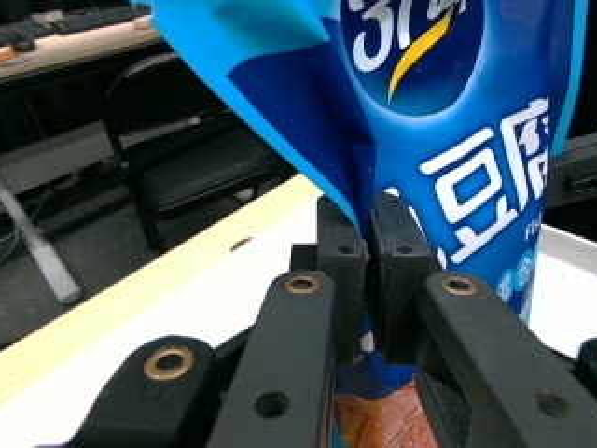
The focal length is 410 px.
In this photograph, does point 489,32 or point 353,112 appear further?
point 489,32

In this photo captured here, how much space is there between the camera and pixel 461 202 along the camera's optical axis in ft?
0.44

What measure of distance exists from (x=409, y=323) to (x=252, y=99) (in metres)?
0.06

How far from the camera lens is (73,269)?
5.065 ft

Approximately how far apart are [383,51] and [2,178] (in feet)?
5.64

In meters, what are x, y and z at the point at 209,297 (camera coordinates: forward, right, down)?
(0.471, -0.100, 0.084)

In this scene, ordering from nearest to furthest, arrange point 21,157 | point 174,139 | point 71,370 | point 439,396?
point 439,396 < point 71,370 < point 174,139 < point 21,157

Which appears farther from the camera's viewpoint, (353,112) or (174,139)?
(174,139)

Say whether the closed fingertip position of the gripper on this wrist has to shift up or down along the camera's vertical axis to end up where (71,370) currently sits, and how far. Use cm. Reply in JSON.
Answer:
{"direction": "down", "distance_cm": 13.7}

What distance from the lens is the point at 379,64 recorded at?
0.10 m

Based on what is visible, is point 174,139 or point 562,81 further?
point 174,139

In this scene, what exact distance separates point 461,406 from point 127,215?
188.0 cm

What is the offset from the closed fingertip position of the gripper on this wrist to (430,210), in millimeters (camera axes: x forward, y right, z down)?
(14, 24, -12)

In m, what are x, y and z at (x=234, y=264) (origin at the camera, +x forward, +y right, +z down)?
(0.512, -0.079, 0.050)

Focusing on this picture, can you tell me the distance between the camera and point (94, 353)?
42.9 cm

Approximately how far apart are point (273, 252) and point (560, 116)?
0.40 meters

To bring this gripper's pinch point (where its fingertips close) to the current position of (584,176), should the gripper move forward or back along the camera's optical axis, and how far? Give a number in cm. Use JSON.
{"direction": "forward", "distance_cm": 5.3}

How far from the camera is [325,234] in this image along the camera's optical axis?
3.71 inches

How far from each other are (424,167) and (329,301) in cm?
6.6

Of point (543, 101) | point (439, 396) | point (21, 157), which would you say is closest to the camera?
point (439, 396)

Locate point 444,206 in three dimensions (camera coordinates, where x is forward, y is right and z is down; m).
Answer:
(0.130, 0.048, -0.006)

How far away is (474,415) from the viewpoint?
0.06 m

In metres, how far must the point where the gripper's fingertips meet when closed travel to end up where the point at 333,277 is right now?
0.03

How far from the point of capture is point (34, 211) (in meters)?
1.72

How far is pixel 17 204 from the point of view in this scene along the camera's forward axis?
150.4 cm

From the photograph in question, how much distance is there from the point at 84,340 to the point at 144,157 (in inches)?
34.25

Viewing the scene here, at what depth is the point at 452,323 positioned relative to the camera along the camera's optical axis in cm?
6.3
